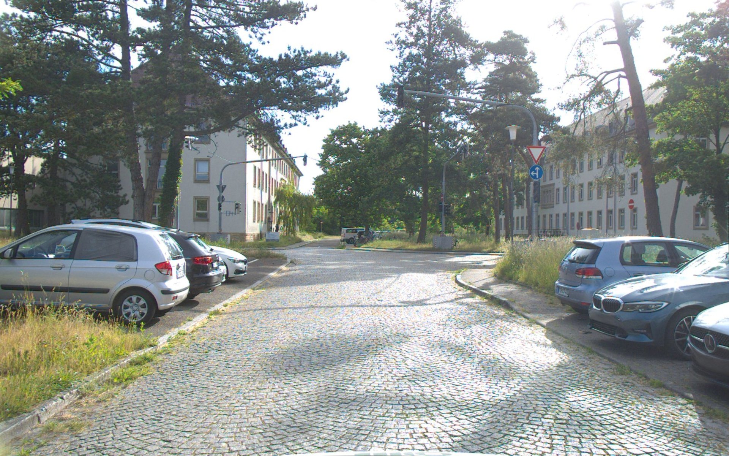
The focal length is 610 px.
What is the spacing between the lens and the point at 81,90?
88.6 ft

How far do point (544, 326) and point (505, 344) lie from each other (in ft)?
8.10

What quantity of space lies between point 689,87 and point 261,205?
4538 centimetres

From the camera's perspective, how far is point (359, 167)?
214ft

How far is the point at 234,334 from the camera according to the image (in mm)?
9351

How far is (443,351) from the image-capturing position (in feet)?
26.2

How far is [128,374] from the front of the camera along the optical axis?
667 centimetres

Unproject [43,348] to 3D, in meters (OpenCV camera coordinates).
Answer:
(-3.64, 1.32, 6.83)

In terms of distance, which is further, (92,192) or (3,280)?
(92,192)

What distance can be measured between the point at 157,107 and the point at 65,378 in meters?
23.8

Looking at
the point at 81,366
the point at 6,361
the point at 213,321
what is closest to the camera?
the point at 6,361

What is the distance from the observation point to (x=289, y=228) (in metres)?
77.1

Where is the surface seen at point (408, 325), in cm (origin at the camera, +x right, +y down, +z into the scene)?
(62, 158, 1003)

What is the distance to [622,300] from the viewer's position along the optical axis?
844 cm

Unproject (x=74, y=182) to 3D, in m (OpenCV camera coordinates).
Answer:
(-27.82, -3.70, 57.70)

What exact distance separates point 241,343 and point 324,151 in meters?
59.2

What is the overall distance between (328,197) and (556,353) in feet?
197

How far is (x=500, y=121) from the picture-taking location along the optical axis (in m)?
46.8

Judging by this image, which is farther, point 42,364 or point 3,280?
point 3,280

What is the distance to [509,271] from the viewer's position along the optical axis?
63.2ft

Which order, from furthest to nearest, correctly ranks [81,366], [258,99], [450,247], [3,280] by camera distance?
1. [450,247]
2. [258,99]
3. [3,280]
4. [81,366]

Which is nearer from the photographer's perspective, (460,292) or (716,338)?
(716,338)

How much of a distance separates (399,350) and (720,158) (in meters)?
30.4
